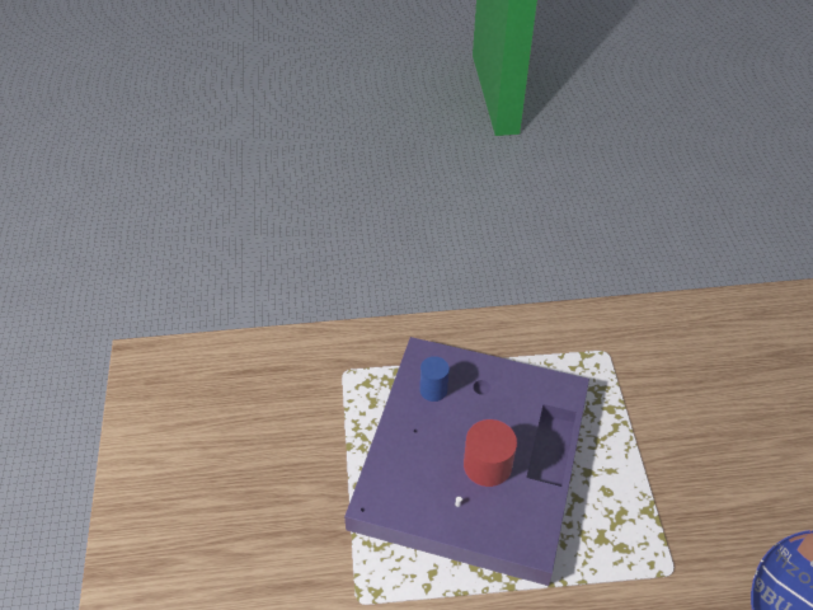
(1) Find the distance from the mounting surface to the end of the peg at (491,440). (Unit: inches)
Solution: 1.6
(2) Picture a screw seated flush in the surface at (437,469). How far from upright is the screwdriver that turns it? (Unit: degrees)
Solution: 0
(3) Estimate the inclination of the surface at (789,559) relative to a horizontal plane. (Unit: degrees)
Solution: 20
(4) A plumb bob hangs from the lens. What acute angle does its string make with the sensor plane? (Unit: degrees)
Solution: 50
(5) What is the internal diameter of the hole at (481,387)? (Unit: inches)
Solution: 0.7
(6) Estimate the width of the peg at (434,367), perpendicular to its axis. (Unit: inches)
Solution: 1.1
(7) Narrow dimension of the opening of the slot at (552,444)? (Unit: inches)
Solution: 1.3
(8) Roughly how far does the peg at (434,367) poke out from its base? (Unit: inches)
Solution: 1.5
